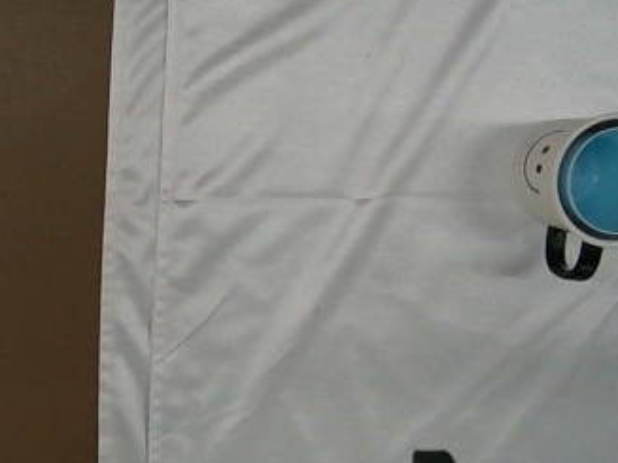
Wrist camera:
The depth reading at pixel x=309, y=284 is 606mm.
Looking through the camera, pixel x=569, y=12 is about 600mm away.
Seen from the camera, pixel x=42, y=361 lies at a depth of 590mm.
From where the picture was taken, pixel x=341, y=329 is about 615mm away.
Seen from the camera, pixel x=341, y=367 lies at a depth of 620mm.
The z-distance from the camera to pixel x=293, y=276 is 604mm.
